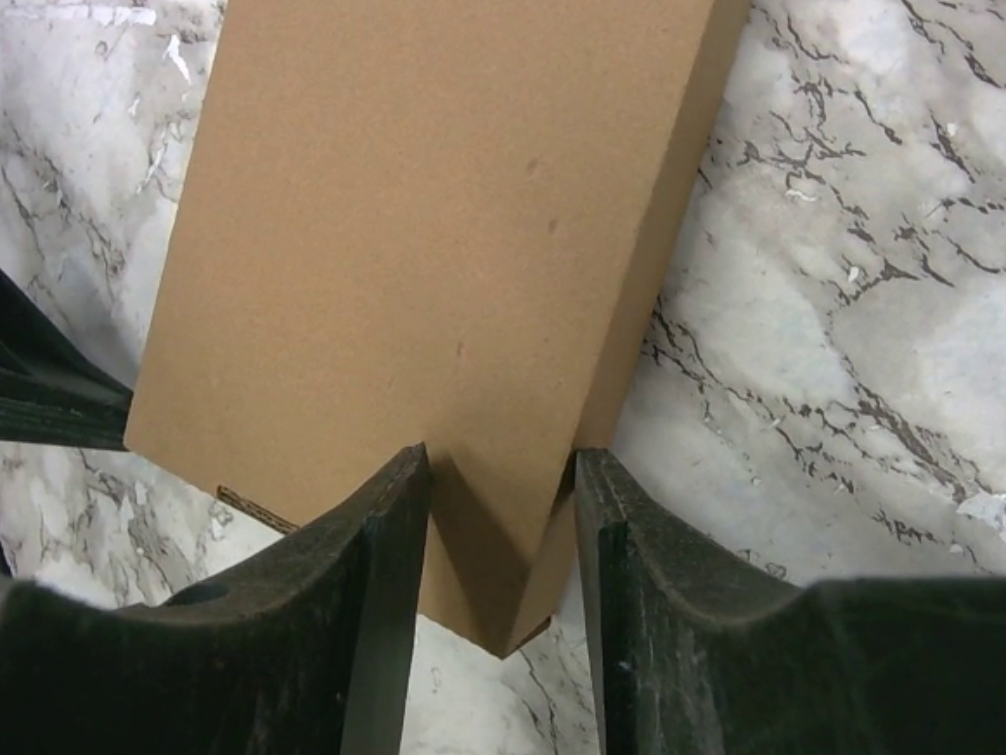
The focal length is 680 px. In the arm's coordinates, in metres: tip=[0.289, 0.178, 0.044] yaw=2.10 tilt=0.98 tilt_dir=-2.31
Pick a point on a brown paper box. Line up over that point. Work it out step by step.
Brown paper box: pixel (447, 156)
Going straight down, the gripper lands at: (502, 458)
Offset right in the picture ~ -0.010 m
Offset up in the picture ~ 0.067 m
Picture right, in the arm's axes = (cos(yaw), sin(yaw)) = (cos(2.10), sin(2.10)) = (-0.505, 0.863)
Picture up, in the arm's axes = (-sin(yaw), cos(yaw)) = (-0.863, -0.505)
Move = offset right * picture right + offset up * picture up = -0.010 * (-0.505, 0.863) + 0.067 * (-0.863, -0.505) = (-0.053, -0.042) m
New position = tip + move = (0.289, 0.178) + (-0.053, -0.042) = (0.236, 0.136) m
Length of the move = sqrt((-0.053)**2 + (-0.042)**2) = 0.068 m
Lined up already (within 0.02 m)? 0.068 >= 0.02, so no
